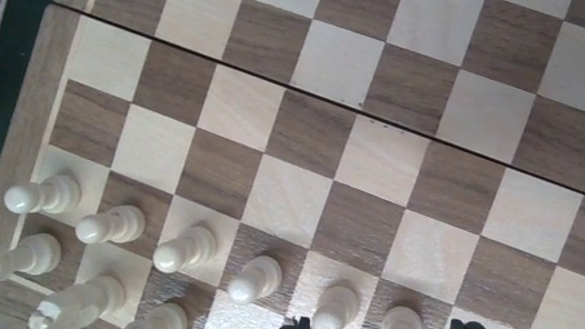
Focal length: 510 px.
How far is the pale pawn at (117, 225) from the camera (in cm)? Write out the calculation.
Actual size ≈ 2.7 cm
Edges: (76, 236), (143, 219)
Size in the image = √((143 - 76)² + (236 - 219)²) = 69 px
Depth = focal length · actual size / size in the image = 510 · 2.7 / 69 = 20.0 cm
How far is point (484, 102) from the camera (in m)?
0.193
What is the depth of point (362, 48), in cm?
19.8
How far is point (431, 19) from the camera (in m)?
0.195
